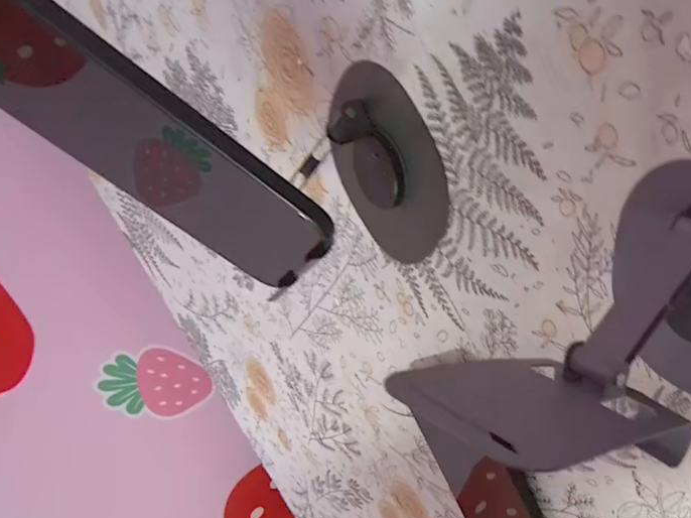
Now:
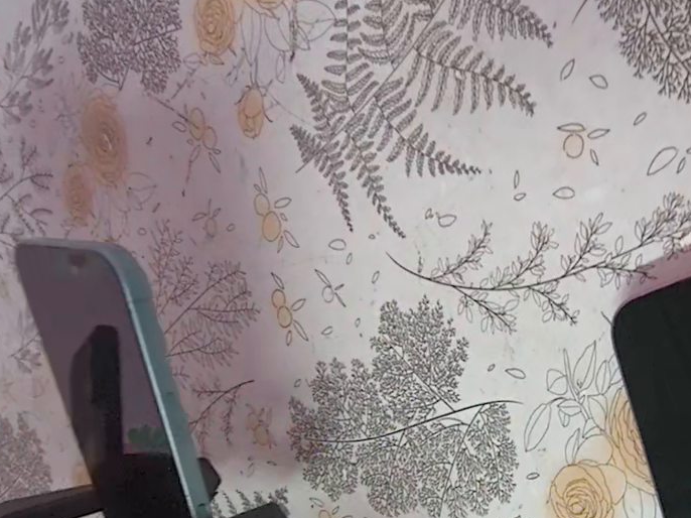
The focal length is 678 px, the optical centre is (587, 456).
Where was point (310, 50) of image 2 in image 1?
out of view
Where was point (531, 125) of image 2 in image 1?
out of view
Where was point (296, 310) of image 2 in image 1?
out of view
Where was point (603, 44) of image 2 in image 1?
out of view
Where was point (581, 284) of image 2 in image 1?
out of view
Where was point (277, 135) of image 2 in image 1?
out of view
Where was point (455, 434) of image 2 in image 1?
out of view
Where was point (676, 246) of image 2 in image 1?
out of view
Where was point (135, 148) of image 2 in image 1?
out of view
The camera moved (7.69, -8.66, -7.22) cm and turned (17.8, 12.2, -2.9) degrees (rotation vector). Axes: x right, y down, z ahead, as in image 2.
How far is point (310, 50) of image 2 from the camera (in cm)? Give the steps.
Match in image 1: out of view, so can't triangulate
Depth ~ 27.1 cm
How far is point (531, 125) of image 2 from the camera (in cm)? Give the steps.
Match in image 1: out of view, so can't triangulate
Depth ~ 23.2 cm
